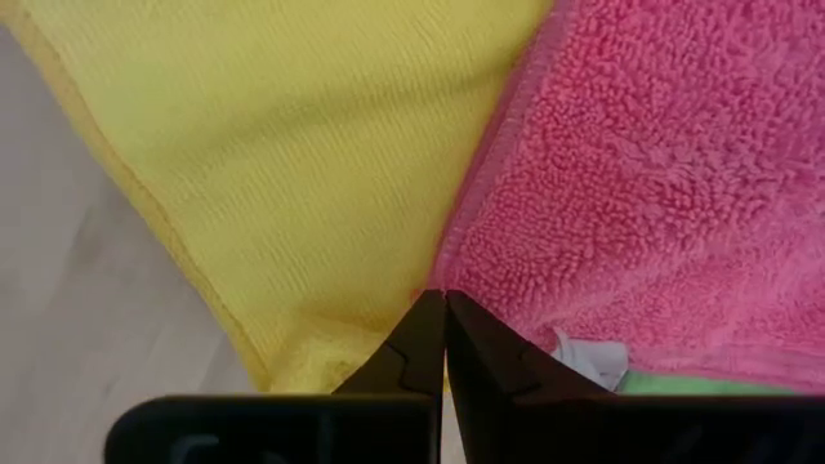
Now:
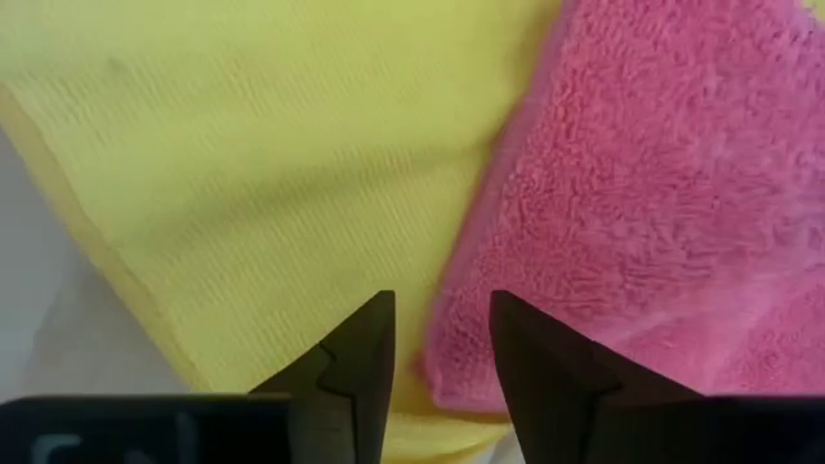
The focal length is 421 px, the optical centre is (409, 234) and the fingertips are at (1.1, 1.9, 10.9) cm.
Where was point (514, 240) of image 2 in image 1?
[538, 171]
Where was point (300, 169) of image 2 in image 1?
[303, 91]
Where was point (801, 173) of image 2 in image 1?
out of view
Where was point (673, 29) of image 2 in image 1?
out of view
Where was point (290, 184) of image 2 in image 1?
[293, 106]
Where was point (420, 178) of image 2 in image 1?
[428, 103]
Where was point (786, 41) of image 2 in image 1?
out of view
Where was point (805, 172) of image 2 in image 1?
out of view
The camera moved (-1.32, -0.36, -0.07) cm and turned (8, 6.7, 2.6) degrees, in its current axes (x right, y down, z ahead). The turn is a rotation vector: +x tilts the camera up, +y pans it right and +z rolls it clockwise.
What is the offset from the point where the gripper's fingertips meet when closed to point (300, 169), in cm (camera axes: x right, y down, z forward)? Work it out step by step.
Match in image 1: (303, 91)
Lens distortion: small
With the camera's turn undone = (303, 91) rotated by (-8, -6.7, -2.6) degrees = (249, 156)
Shift in x = 249 - 300 = -51 px
Pixels from centre = 249 - 409 = -160 px
Depth = (focal length * move right - pixels from centre * move ahead) / shift = (421 * (-1.32) - (-160) * (-0.07)) / (-51) = (-555.72 - 11.2) / (-51) = -566.92 / (-51) = 11.1 cm
Right of the camera = (x - centre x) * depth / focal length = (300 - 409) * 11.1 / 421 = -2.9 cm
Down from the camera = (y - centre y) * depth / focal length = (169 - 234) * 11.1 / 421 = -1.7 cm
From the fingertips = (right, down, depth) - fingertips = (-2.9, -1.7, 11.1) - (1.1, 1.9, 10.9) = (-4.0, -3.6, 0.2) cm
Between the fingers? no
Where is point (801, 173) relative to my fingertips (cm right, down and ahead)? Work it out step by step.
Match in image 1: out of view, so can't triangulate
Depth ≈ 15.0 cm
Right of the camera ≈ 14.2 cm
Down from the camera ≈ -2.2 cm
From the fingertips = (right, down, depth) - fingertips = (14.2, -2.2, 15.0) - (1.1, 1.9, 10.9) = (13.1, -4.1, 4.1) cm
Between the fingers? no
